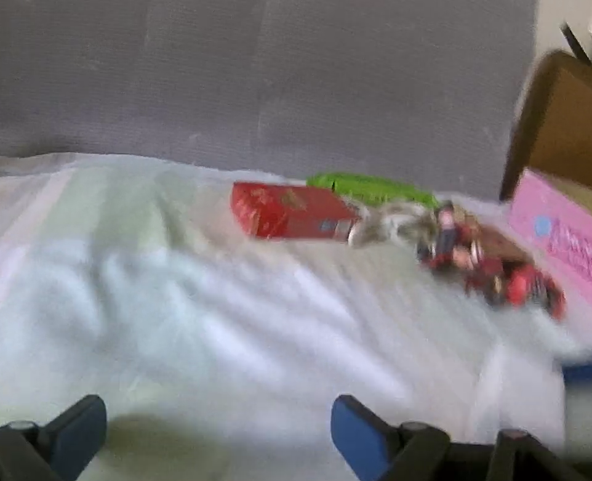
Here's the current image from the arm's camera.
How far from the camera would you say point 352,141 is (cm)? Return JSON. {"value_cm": 52.9}
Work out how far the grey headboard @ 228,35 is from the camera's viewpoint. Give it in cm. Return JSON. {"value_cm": 45.2}
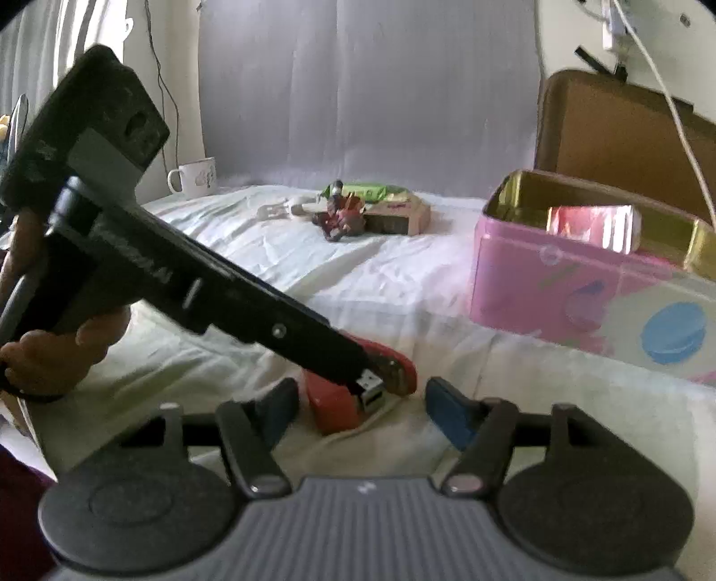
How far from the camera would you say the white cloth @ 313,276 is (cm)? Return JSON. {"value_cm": 25.6}
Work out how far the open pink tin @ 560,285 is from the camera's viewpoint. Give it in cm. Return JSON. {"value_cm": 17.0}
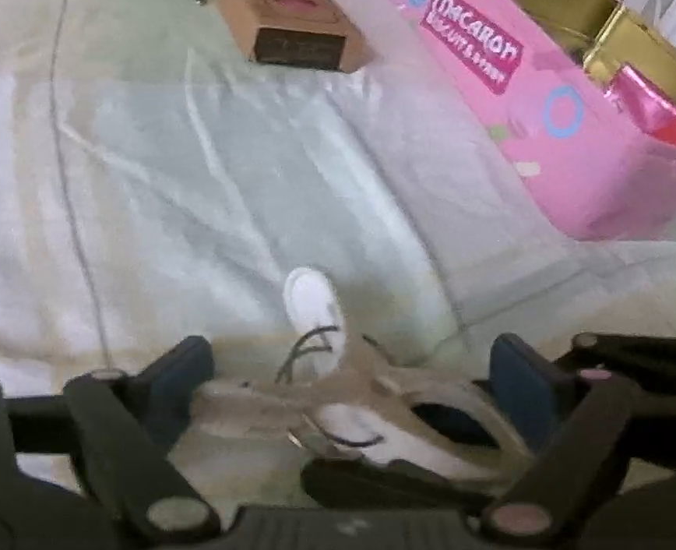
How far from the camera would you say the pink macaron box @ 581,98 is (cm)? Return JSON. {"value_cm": 26.8}
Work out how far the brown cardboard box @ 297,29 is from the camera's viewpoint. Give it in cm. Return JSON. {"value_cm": 27.7}
